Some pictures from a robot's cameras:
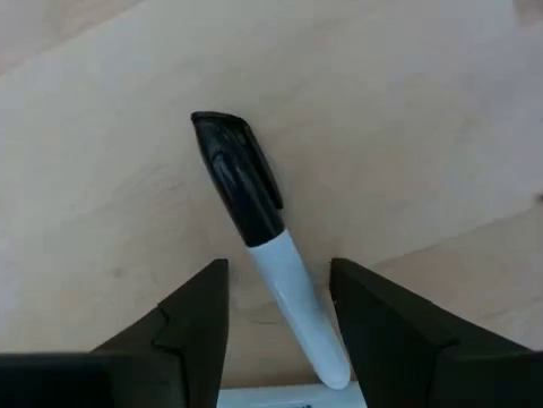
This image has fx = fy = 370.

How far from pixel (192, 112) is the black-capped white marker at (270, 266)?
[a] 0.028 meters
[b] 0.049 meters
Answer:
b
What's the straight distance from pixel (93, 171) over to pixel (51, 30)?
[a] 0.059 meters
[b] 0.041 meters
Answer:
b
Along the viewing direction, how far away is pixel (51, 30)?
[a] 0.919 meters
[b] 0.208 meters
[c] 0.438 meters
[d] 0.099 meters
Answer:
d
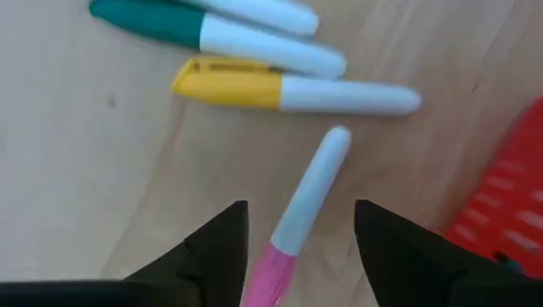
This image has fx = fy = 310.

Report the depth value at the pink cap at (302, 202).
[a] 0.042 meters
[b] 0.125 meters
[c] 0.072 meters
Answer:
b
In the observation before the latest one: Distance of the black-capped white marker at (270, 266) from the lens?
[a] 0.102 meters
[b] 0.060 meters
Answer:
a
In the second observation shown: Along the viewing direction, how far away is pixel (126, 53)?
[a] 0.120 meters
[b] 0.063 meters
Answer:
a
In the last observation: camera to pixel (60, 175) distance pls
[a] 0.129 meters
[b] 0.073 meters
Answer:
a
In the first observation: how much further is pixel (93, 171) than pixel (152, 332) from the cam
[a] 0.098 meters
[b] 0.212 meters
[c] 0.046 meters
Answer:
c
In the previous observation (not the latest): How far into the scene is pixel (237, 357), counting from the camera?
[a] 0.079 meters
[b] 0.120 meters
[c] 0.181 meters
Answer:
b
